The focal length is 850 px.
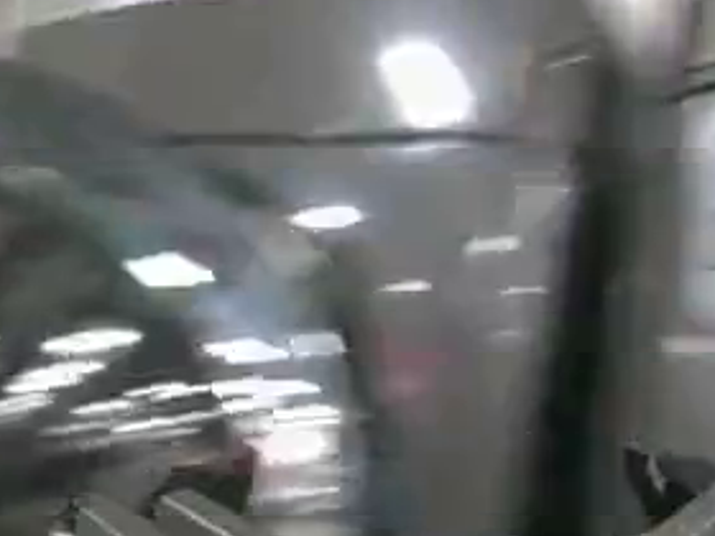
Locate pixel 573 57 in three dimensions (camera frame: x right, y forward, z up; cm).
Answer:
(14.4, 55.3, 14.0)

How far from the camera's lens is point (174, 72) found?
0.723 metres

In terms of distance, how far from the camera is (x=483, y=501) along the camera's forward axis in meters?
0.487

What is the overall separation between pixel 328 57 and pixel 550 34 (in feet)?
0.546

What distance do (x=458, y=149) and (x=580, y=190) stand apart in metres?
0.084

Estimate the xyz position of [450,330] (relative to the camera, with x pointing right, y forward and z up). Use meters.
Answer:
(0.059, 0.527, -0.039)

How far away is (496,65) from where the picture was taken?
555 millimetres

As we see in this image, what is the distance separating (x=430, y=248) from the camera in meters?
0.547

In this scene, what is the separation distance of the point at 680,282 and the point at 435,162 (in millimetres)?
187

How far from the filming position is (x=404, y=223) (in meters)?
0.561

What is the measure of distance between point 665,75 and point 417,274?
195 millimetres

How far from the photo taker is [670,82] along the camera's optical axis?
49.0 centimetres

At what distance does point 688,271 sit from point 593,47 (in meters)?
0.191

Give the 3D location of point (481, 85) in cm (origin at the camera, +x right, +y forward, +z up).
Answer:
(8.3, 55.6, 12.1)

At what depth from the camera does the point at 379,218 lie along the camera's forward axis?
572 millimetres

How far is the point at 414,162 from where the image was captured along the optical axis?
1.859 feet

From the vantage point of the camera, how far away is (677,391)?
0.420 meters
